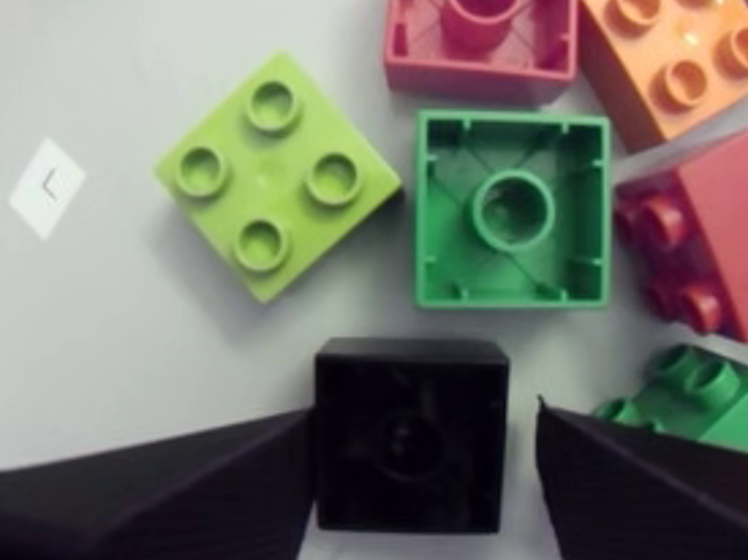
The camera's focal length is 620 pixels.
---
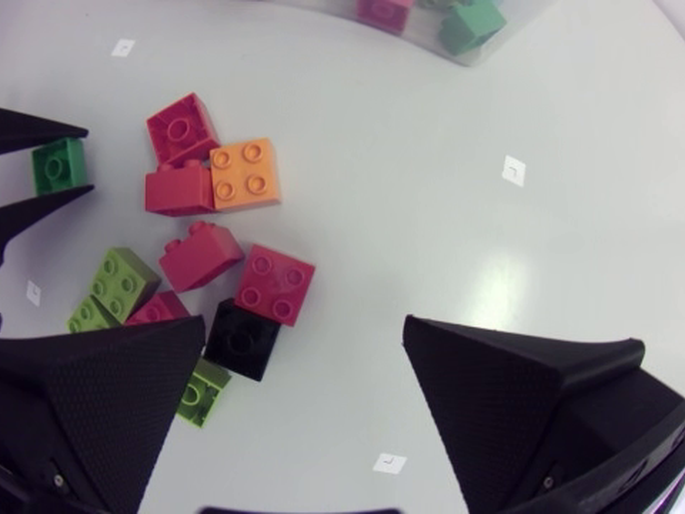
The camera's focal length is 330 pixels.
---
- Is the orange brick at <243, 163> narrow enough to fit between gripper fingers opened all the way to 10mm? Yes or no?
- No.
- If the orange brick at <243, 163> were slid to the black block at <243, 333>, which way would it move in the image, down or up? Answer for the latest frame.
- Down.
